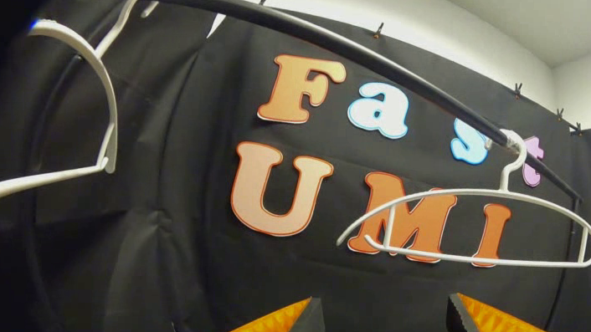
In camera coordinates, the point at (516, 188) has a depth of 76.3 cm.
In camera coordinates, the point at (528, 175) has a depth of 76.8 cm.
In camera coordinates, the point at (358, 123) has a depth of 90.2 cm.
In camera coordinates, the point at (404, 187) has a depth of 82.3 cm.
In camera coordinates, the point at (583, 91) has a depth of 107.0 cm.
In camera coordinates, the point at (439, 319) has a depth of 69.0 cm.
